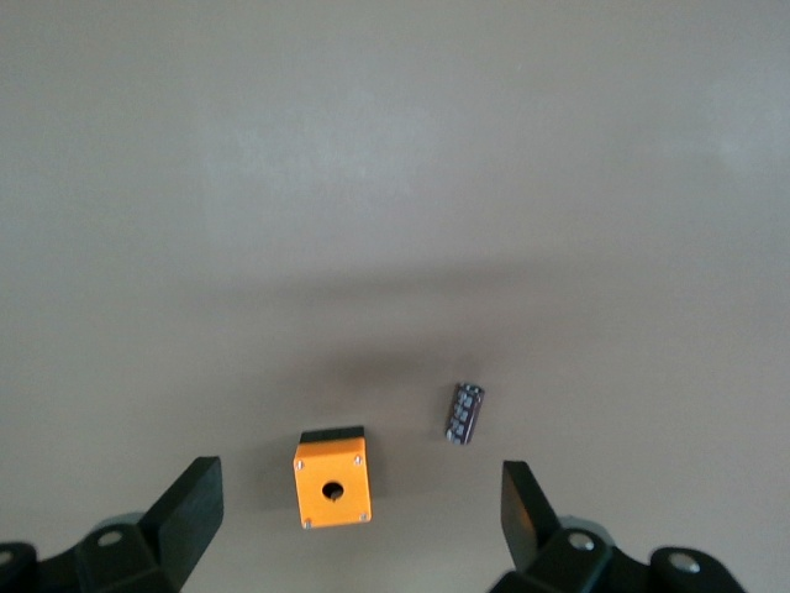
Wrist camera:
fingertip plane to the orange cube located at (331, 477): 30.4 cm
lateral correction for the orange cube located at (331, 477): Left
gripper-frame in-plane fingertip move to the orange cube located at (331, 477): 5.4 cm to the left; 15.8 cm down
